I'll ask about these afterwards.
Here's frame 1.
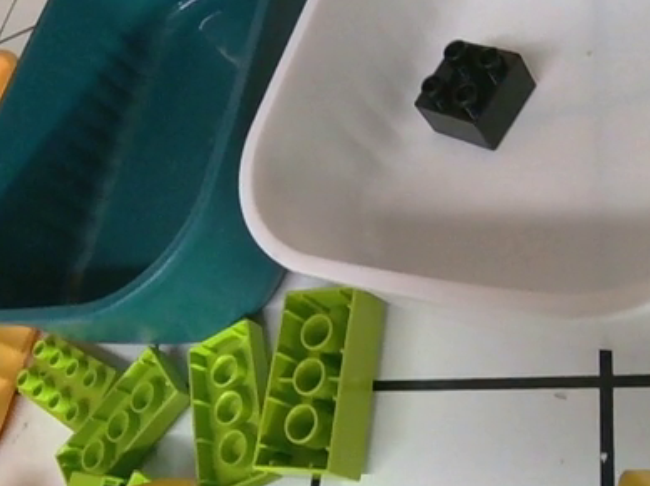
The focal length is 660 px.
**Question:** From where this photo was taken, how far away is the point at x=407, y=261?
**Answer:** 24.4 cm.

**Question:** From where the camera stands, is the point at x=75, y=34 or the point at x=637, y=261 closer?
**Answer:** The point at x=637, y=261.

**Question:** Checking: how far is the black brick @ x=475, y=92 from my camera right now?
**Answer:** 23.2 cm.

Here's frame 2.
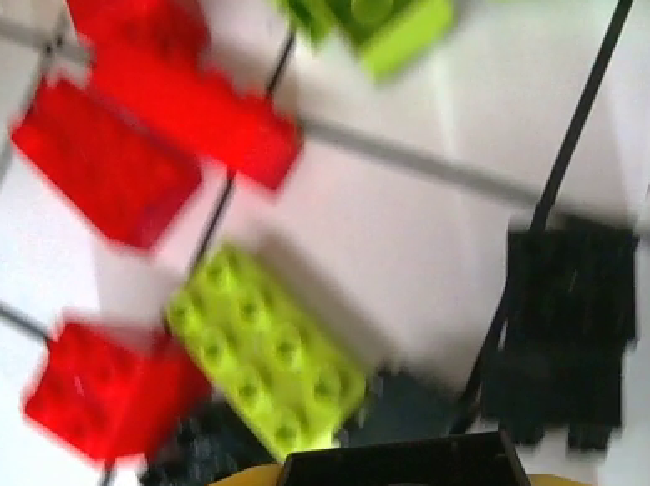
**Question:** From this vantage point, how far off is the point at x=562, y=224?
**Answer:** 17.9 cm.

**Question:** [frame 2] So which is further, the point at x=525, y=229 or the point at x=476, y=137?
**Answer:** The point at x=476, y=137.

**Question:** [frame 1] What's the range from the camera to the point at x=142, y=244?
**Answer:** 33.8 cm.

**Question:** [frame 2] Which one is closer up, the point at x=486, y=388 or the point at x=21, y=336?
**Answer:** The point at x=486, y=388.

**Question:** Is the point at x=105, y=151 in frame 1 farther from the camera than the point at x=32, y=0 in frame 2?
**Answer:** Yes.

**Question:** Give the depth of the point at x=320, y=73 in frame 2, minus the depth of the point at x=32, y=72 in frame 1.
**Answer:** -13.5 cm.

